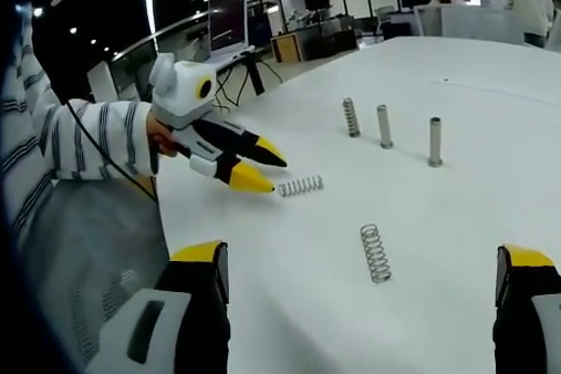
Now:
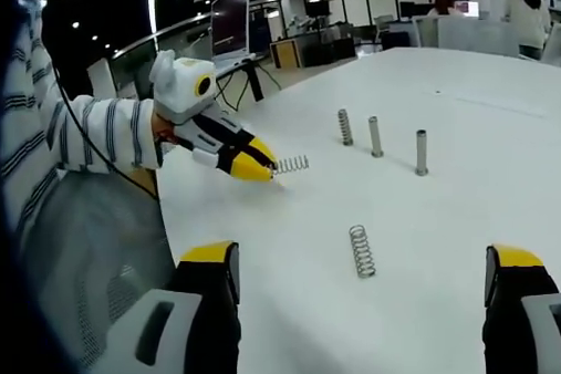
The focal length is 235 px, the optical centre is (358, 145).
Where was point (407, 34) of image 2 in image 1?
[409, 25]
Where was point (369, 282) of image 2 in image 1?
[383, 286]
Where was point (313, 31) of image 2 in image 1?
[314, 24]
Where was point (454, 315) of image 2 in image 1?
[476, 318]
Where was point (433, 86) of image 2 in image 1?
[440, 74]
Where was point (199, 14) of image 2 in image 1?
[198, 13]
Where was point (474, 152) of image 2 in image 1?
[487, 141]
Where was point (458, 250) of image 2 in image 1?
[478, 247]
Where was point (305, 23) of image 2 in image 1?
[306, 17]
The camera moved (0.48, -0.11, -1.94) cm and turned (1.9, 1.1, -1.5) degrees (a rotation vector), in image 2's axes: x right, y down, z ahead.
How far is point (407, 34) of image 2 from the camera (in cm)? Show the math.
In image 1: (409, 25)
Lens distortion: too large to triangulate
Depth by eye ~ 418.8 cm
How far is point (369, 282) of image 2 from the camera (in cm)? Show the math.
In image 1: (383, 286)
Lens distortion: too large to triangulate
Depth by eye ~ 17.5 cm
